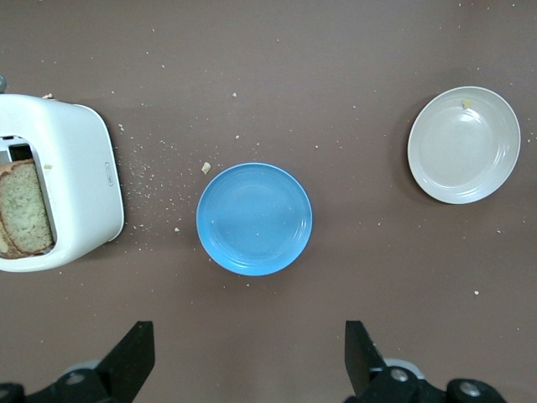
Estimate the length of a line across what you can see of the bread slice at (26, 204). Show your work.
Actual span ≈ 12.3 cm
Edge pixels: (26, 159), (26, 255)
Span in pixels = 255 − 159 = 96 px
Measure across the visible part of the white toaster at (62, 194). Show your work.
Actual span ≈ 21.8 cm
Edge pixels: (62, 102), (62, 264)
Span in pixels = 264 − 102 = 162 px
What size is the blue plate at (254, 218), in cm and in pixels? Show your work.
Actual span ≈ 19.8 cm
Edge pixels: (196, 219), (311, 219)
Span in pixels = 311 − 196 = 115 px
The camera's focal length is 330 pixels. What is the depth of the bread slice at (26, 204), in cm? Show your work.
Distance from the camera = focal length × actual span / span in pixels = 330 × 12.3 / 96 = 42.3 cm
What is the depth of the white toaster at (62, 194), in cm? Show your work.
Distance from the camera = focal length × actual span / span in pixels = 330 × 21.8 / 162 = 44.4 cm
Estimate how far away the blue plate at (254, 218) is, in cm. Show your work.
Distance from the camera = focal length × actual span / span in pixels = 330 × 19.8 / 115 = 56.8 cm
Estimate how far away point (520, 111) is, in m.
0.566
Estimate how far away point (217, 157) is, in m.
0.560
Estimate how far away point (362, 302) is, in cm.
62.0
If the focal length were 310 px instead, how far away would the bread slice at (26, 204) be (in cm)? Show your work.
Distance from the camera = focal length × actual span / span in pixels = 310 × 12.3 / 96 = 39.7 cm
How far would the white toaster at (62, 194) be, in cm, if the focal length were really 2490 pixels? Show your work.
Distance from the camera = focal length × actual span / span in pixels = 2490 × 21.8 / 162 = 335.1 cm
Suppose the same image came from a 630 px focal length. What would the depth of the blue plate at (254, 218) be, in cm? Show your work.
Distance from the camera = focal length × actual span / span in pixels = 630 × 19.8 / 115 = 108.5 cm
